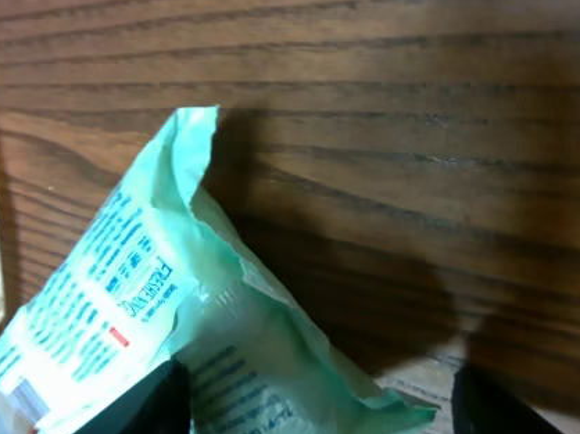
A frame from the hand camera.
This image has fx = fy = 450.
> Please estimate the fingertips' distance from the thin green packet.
Roughly 1.6 inches
